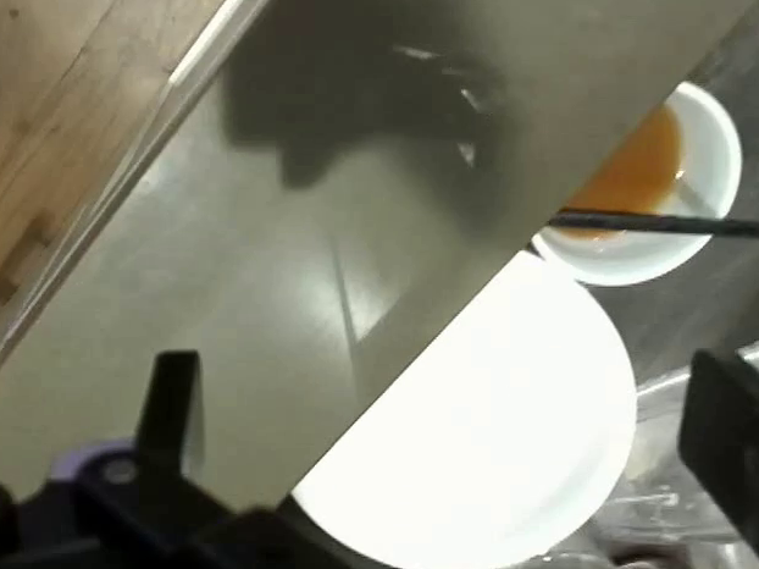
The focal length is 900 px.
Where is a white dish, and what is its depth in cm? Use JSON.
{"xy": [474, 468], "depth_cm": 41.4}
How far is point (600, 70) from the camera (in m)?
0.225
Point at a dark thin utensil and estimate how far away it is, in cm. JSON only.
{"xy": [614, 217], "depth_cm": 35.9}
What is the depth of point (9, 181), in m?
1.215
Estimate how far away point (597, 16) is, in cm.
22.0
